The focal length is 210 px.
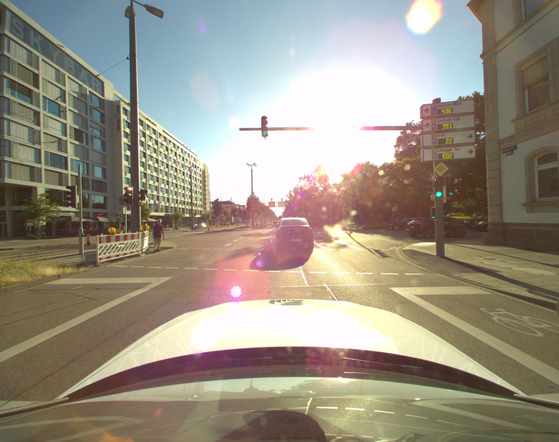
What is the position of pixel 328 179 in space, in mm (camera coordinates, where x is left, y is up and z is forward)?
(-12479, 11032, 57659)

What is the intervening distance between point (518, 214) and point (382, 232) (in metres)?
12.8

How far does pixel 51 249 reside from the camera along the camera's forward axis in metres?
13.8

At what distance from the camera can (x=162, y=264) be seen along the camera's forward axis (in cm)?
769

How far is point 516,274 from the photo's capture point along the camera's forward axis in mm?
5407

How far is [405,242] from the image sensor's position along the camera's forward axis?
13202 mm

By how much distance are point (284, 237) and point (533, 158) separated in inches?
427

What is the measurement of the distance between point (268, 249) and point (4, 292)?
338 inches

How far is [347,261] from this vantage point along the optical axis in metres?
7.97

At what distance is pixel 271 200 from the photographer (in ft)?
201

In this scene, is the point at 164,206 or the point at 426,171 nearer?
the point at 426,171

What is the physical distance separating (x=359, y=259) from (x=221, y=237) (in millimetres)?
14541

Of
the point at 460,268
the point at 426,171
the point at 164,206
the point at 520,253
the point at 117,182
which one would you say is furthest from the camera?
the point at 164,206

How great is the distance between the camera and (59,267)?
6.48 m

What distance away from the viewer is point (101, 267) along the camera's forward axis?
24.0 ft

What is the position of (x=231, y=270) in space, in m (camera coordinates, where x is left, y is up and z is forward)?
(1.71, -1.62, 6.82)

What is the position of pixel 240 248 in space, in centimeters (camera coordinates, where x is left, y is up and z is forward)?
(244, -161, 1175)

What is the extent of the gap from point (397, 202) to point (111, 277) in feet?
123

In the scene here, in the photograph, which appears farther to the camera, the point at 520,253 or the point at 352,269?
the point at 520,253

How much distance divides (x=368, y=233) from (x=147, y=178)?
62367mm

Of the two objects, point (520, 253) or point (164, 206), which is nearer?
point (520, 253)

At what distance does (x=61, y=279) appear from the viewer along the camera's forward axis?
19.0 ft

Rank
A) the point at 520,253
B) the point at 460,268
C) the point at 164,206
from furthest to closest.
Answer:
the point at 164,206
the point at 520,253
the point at 460,268
